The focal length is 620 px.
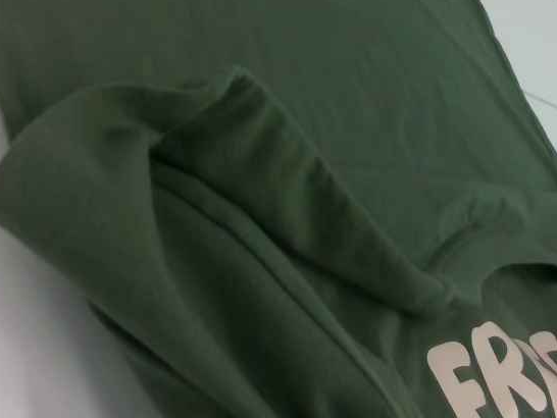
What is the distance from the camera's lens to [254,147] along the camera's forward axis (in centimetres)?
27.7

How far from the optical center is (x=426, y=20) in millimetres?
524

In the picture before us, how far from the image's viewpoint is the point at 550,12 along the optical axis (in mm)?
857

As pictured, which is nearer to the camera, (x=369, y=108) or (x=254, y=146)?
(x=254, y=146)

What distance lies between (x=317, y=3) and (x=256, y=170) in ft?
0.602

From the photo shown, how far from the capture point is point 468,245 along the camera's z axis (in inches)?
14.79

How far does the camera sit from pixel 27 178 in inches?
7.45

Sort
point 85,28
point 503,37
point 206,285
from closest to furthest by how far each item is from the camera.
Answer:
point 206,285 < point 85,28 < point 503,37

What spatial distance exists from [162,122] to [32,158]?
6.0cm

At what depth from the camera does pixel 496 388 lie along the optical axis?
0.318 metres

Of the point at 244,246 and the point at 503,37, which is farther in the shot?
the point at 503,37

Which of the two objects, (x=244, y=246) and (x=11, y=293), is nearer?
(x=11, y=293)

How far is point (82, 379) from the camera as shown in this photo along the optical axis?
186 millimetres

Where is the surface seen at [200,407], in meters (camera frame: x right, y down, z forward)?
(-0.025, 0.063, 0.197)

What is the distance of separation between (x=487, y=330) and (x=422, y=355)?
65mm

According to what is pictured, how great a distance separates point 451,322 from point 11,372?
8.70 inches

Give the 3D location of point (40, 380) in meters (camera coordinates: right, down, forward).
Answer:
(-0.068, 0.049, 0.177)

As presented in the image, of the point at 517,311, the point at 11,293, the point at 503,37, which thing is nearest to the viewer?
the point at 11,293

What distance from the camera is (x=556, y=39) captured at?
0.806 meters

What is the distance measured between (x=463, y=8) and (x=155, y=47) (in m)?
0.418

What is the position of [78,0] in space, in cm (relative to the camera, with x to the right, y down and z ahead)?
(-8.4, -8.7, 26.2)

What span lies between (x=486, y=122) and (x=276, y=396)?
1.173 ft

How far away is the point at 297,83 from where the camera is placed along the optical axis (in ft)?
1.127
